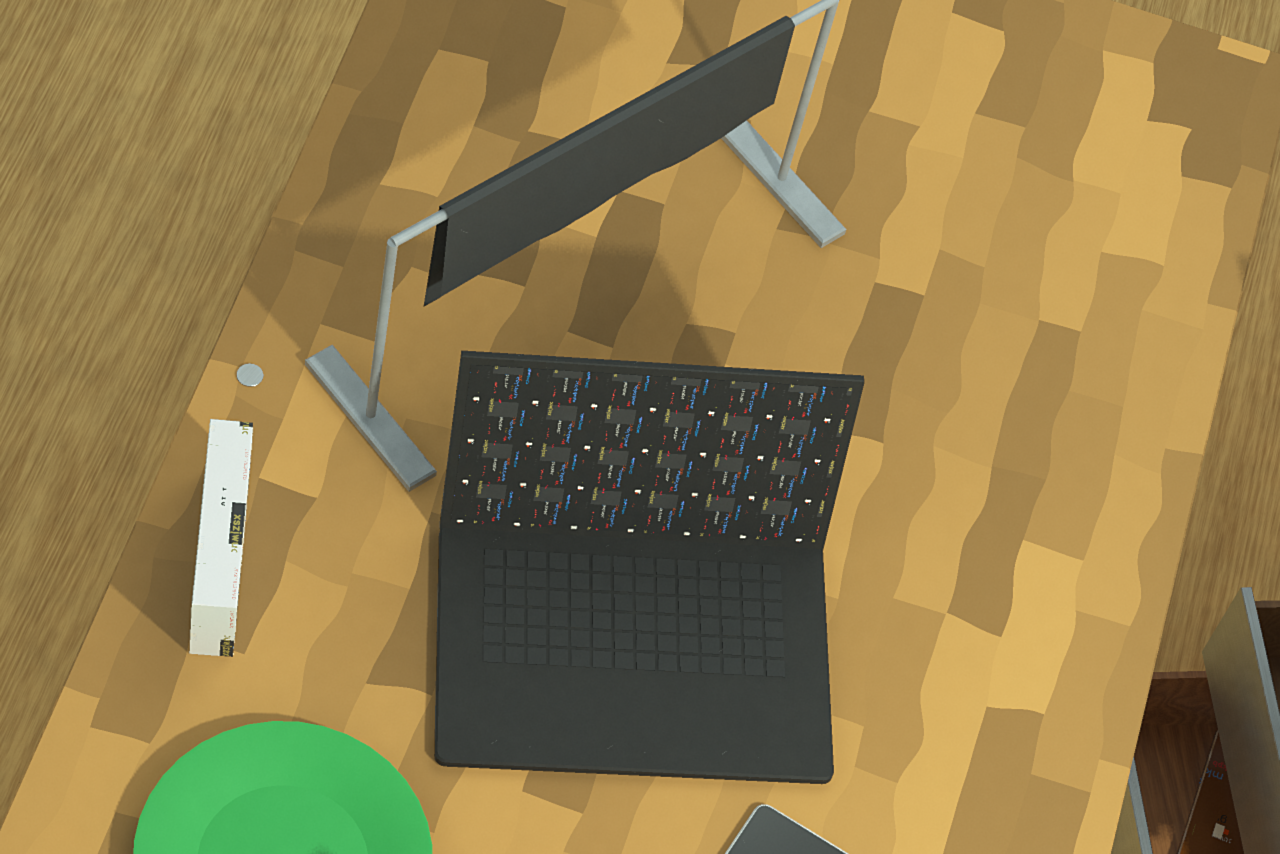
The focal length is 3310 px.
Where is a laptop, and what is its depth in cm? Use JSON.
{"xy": [638, 568], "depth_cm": 291.2}
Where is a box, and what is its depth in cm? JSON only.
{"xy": [221, 538], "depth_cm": 278.4}
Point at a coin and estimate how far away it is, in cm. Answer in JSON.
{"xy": [250, 375], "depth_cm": 297.4}
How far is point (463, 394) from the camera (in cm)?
279.3
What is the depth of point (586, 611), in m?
2.884
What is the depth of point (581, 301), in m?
3.068
